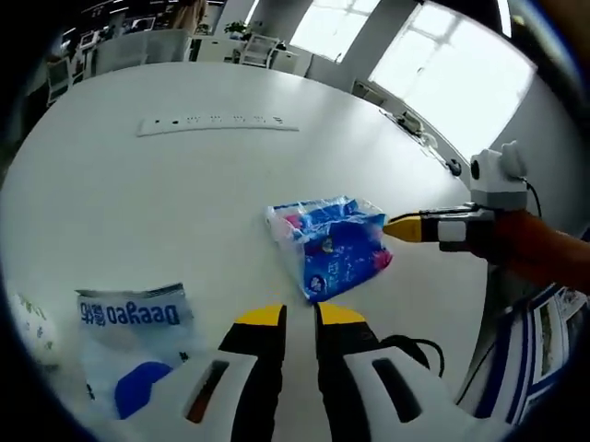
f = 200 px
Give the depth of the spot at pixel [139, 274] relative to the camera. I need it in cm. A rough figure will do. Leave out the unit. 11
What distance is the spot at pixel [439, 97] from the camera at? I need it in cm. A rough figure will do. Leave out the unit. 147
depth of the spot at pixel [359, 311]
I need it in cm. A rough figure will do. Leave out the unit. 17
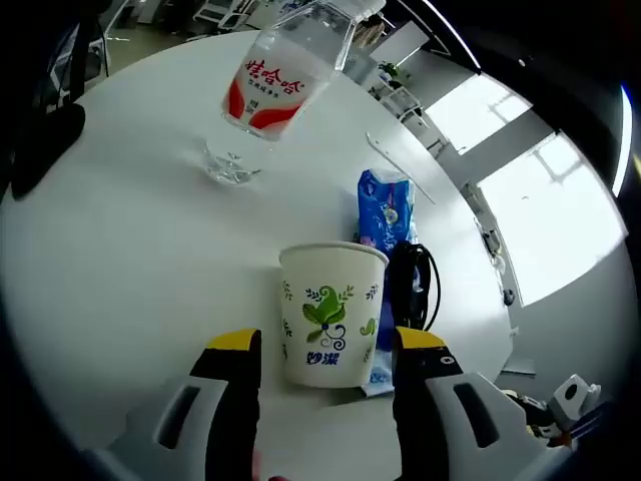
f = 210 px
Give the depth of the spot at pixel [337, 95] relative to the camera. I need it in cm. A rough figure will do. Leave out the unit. 46
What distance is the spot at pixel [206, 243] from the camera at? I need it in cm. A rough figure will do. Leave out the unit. 13
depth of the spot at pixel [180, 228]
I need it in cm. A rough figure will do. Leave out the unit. 12
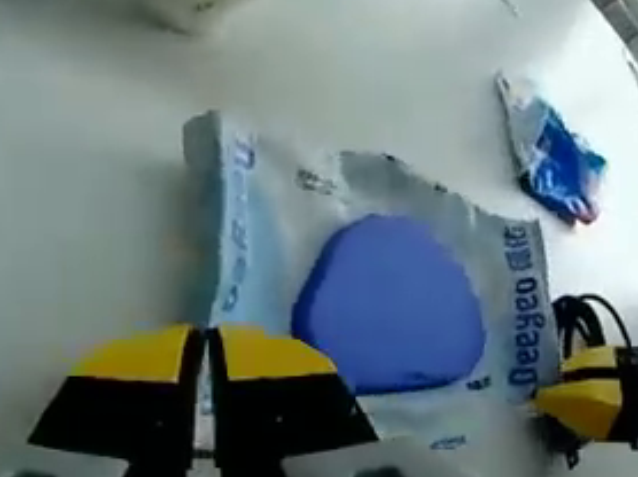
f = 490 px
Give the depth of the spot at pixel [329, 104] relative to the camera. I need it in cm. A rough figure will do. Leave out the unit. 22
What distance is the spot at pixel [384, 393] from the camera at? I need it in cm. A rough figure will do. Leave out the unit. 19
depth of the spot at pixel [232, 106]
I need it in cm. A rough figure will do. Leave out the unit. 19
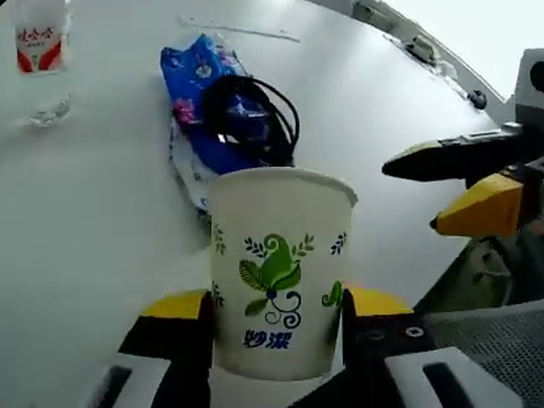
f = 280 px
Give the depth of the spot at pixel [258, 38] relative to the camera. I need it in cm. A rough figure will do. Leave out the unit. 49
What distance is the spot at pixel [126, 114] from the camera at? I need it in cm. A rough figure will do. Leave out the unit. 25
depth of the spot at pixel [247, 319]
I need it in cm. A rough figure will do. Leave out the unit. 10
